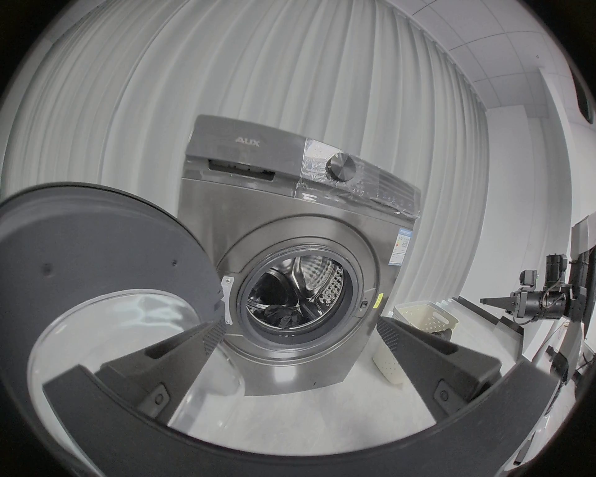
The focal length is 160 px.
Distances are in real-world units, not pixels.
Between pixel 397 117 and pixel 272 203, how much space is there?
39.78 inches

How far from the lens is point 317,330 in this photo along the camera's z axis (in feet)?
1.534

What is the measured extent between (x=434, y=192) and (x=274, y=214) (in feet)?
4.234

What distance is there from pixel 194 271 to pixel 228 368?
0.150 meters

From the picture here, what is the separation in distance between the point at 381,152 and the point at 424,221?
613 mm

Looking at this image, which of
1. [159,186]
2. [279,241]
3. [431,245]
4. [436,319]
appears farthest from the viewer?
[431,245]

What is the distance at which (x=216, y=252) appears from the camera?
298 mm

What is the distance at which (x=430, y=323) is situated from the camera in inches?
28.59

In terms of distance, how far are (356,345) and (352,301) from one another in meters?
0.219

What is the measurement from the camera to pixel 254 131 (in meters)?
0.257

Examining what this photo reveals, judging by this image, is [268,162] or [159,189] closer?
[268,162]

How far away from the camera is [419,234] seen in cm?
101.5

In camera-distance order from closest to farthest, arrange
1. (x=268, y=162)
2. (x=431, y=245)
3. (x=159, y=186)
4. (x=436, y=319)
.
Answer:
(x=268, y=162), (x=159, y=186), (x=436, y=319), (x=431, y=245)

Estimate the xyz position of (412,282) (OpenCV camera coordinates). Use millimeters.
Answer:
(943, 364, 1125)

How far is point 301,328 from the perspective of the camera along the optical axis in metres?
0.496

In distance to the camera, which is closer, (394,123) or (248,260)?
(248,260)

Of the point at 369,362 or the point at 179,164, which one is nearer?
the point at 179,164

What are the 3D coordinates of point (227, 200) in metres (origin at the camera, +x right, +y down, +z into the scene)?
(-0.128, -0.069, 0.277)

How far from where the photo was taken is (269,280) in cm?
67.1

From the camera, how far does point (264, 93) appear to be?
0.622 m

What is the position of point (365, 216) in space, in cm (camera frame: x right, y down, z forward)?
(15.8, -5.1, 35.9)

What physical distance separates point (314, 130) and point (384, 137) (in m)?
0.429

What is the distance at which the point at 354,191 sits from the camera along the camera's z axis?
325 mm
